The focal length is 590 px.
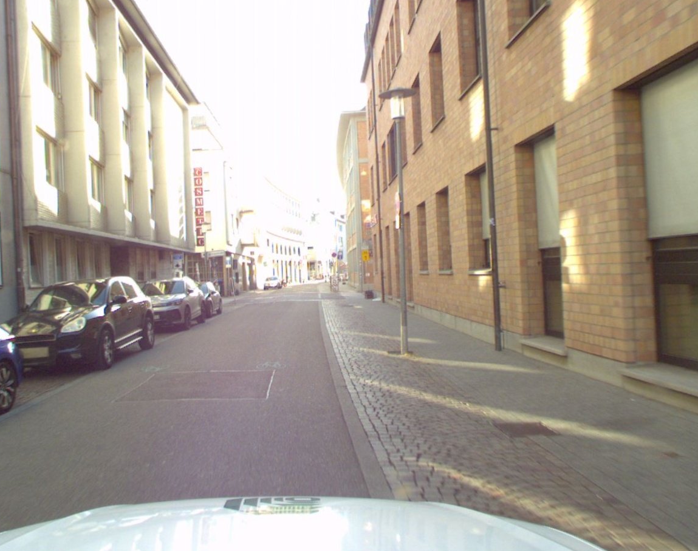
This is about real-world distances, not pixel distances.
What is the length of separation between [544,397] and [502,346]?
3.82m

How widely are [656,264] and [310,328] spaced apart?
32.5 feet

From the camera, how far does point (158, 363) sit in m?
10.4

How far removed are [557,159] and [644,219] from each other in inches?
68.7

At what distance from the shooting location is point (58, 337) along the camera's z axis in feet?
30.4

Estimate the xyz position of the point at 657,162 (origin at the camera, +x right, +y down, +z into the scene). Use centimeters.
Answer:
(335, -124, 715)

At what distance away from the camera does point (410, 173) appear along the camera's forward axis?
20.2 m

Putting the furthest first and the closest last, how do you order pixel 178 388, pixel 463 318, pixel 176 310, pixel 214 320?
1. pixel 214 320
2. pixel 176 310
3. pixel 463 318
4. pixel 178 388

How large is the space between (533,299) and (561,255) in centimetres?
180

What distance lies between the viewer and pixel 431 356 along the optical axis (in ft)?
35.3

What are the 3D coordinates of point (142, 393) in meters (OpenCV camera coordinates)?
(-2.80, 1.56, 7.56)

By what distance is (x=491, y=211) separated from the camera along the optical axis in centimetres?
1104

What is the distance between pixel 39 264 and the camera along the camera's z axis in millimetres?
15128

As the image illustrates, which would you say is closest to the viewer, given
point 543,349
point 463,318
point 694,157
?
point 694,157

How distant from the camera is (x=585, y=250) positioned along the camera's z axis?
26.8 feet

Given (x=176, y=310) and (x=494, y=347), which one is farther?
(x=176, y=310)

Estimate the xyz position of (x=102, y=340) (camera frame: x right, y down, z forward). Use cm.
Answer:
(-443, 115, 995)

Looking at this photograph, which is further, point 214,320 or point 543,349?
point 214,320

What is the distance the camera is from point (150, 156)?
90.6ft

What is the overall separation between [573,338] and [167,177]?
23447mm

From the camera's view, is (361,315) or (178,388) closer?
(178,388)

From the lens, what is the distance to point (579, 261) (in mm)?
8358

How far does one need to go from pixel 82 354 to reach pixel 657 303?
8.39 metres
